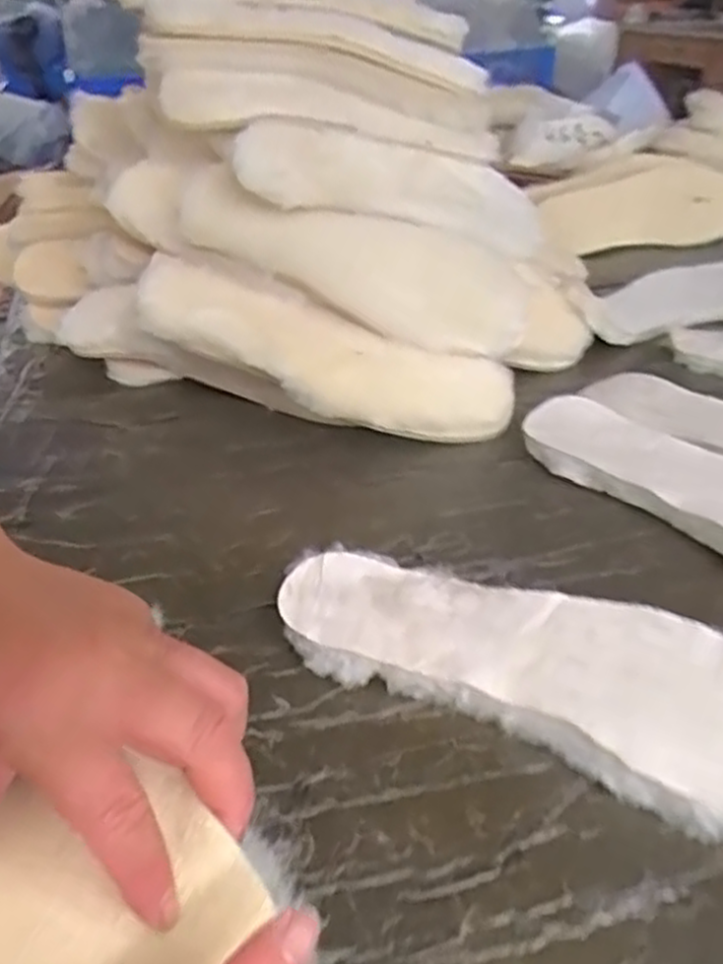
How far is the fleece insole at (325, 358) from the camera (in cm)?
54.2
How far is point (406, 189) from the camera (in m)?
0.583
